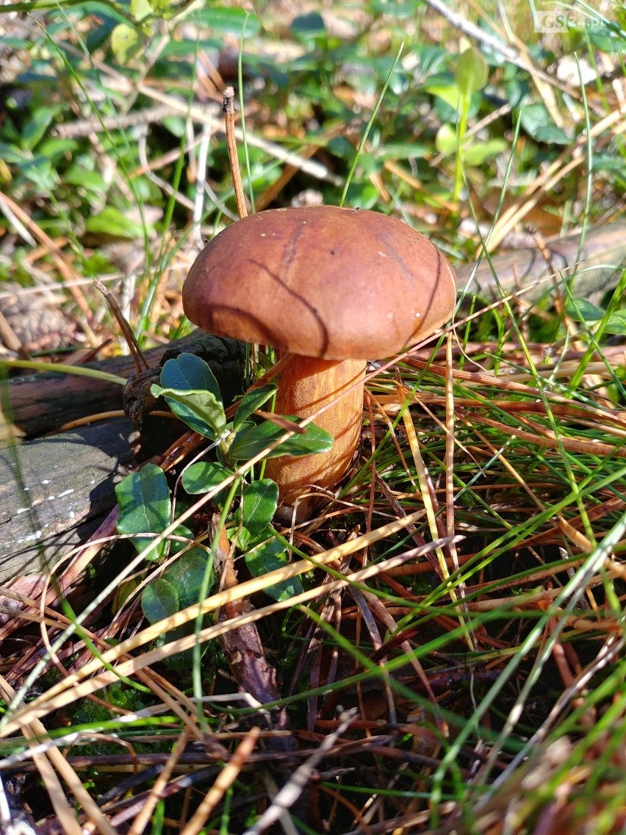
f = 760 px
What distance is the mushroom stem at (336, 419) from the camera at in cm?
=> 19.3 cm.
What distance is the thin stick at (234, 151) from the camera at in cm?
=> 19.9 cm.
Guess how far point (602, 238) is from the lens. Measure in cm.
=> 28.1 cm.
